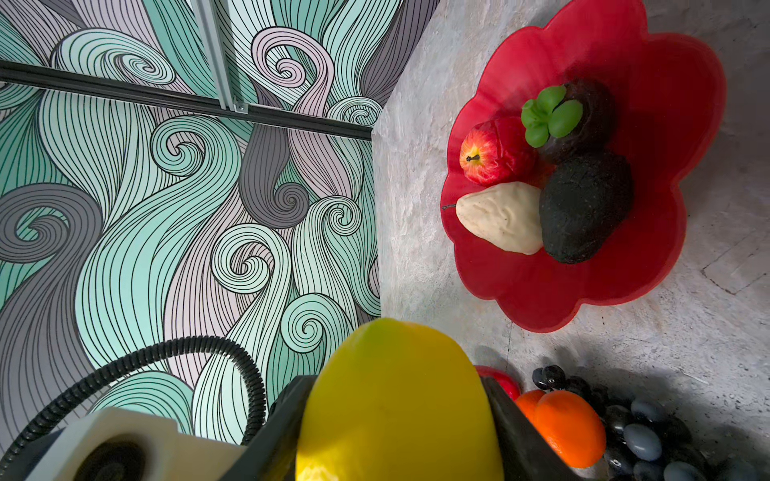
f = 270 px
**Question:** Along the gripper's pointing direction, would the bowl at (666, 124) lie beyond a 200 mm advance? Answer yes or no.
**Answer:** no

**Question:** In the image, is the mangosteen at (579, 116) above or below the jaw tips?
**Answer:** above

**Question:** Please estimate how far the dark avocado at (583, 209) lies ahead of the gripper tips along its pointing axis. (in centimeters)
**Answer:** 11.5 cm

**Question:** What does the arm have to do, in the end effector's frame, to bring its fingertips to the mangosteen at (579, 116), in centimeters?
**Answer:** 13.4 cm right / 7.2 cm up / 14.7 cm forward

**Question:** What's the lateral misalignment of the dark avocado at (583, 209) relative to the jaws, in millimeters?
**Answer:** 133 mm right

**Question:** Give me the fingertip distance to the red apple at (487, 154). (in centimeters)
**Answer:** 23.0 cm

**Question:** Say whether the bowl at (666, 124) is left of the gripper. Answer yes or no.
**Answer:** no

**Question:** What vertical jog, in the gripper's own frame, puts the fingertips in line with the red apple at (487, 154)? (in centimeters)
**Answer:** 3.5 cm up

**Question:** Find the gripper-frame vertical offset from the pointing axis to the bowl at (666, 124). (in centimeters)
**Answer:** 7.0 cm up

